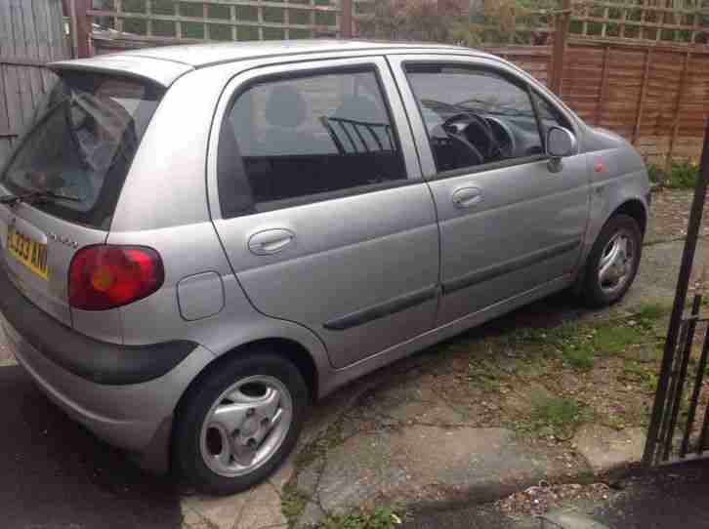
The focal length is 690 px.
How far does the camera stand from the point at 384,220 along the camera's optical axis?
2986mm

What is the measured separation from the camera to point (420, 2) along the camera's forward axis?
6.43m

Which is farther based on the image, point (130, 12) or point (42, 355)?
point (130, 12)

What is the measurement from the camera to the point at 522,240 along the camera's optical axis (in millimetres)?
3691

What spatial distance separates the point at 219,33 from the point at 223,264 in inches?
185

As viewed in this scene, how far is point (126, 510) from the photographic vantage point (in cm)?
270

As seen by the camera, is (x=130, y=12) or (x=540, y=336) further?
(x=130, y=12)

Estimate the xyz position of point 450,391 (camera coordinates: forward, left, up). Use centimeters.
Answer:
(351, -49, -65)

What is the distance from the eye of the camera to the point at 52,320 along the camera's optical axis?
261 cm

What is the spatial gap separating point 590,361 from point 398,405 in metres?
1.16

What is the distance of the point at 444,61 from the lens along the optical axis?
3430 millimetres

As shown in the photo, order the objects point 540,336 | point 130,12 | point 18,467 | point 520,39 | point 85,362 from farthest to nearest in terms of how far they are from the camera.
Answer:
point 520,39 → point 130,12 → point 540,336 → point 18,467 → point 85,362

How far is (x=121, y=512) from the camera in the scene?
2691 mm

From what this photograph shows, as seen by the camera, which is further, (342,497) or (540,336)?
(540,336)

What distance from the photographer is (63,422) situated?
3.27 m

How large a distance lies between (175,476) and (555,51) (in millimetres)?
6127

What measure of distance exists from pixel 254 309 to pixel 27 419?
148 cm

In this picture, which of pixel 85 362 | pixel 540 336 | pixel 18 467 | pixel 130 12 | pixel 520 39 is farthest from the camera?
pixel 520 39

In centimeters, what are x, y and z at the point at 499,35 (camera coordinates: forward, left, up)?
(723, -151, 239)

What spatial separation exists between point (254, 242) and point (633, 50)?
6.56 metres

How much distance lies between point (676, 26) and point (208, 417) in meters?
7.74

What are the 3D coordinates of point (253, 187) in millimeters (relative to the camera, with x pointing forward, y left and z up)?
(2596, 378, 287)

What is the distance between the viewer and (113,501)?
275 cm
